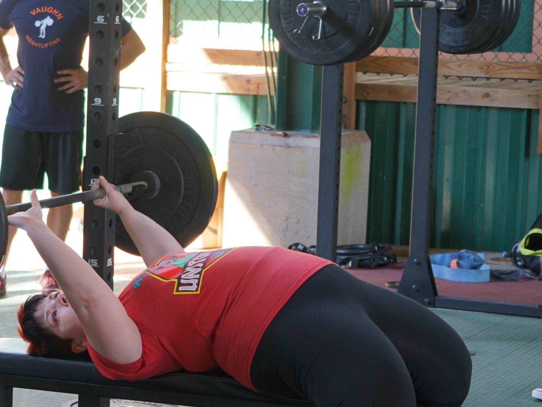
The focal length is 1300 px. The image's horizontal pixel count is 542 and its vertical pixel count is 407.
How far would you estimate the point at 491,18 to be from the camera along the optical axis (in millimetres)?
5957

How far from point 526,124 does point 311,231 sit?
1371mm

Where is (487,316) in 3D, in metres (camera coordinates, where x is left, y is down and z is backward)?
(-0.96, 0.51, -5.91)

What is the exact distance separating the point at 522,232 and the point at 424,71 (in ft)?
5.83

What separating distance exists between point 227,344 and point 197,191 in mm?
879

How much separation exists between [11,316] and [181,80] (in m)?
2.60

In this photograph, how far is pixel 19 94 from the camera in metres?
5.49

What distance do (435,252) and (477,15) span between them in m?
1.77

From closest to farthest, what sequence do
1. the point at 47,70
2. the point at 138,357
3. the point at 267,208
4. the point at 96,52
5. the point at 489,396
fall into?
1. the point at 138,357
2. the point at 96,52
3. the point at 489,396
4. the point at 47,70
5. the point at 267,208

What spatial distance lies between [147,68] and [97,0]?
4.41 metres

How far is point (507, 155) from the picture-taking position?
735 cm

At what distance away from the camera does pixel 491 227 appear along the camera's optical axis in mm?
7430

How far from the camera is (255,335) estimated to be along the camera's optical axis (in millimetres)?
2661

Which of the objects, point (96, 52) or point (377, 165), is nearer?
point (96, 52)

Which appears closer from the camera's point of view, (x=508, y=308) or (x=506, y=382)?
(x=506, y=382)

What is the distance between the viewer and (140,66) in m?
7.69

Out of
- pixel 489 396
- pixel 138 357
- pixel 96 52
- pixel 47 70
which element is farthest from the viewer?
pixel 47 70

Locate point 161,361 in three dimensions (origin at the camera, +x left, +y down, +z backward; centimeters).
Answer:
(23, 34, -276)

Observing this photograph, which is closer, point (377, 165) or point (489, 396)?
point (489, 396)

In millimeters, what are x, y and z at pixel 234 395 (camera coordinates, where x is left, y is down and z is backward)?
(76, 404, -2746)

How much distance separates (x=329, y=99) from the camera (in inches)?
206

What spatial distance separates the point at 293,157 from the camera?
6.88m

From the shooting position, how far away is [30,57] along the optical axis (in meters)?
5.50
